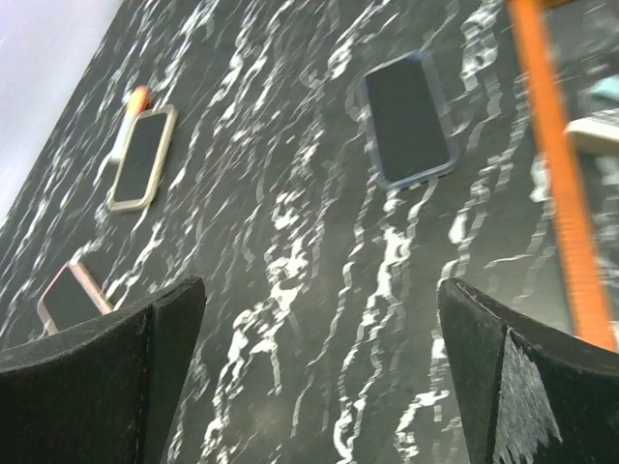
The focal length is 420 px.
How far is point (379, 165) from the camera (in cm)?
41.5
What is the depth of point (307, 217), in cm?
43.2
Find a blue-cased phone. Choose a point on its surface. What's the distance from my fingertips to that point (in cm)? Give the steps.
Where the fingertips would meet: pixel (318, 286), depth ≈ 14.9 cm
Blue-cased phone: pixel (406, 118), depth ≈ 41.2 cm
Forward = object depth − fingertip depth = 41.2 − 14.9 = 26.3 cm
Right of the fingertips ≈ 7.2 cm
Down from the fingertips ≈ -13.3 cm
Distance = √(forward² + right² + down²) = √(26.3² + 7.2² + (-13.3)²) = 30.3 cm
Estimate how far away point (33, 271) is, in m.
0.62
